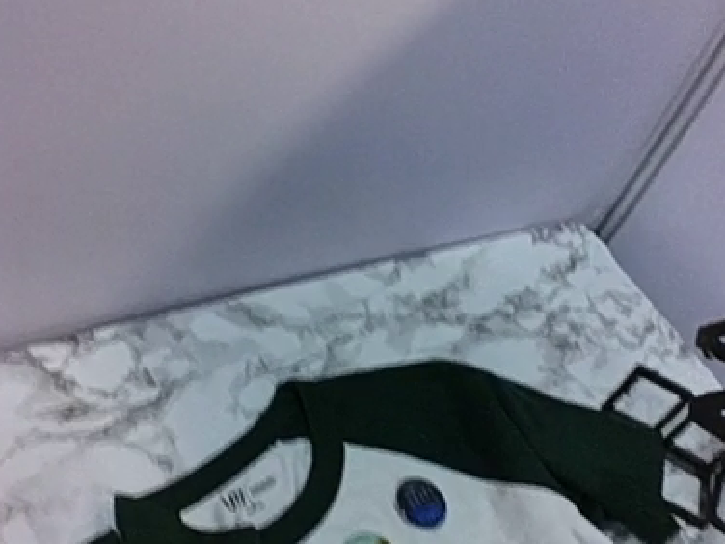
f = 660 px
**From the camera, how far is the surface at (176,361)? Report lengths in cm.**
Depth: 50.5 cm.

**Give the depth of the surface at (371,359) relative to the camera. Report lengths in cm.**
Around 57.0 cm.

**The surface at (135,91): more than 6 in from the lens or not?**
yes

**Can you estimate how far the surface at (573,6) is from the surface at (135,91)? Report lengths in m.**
I get 0.372 m.

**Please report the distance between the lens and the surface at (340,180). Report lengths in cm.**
It's 53.4 cm away.

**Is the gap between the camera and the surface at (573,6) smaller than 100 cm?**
yes

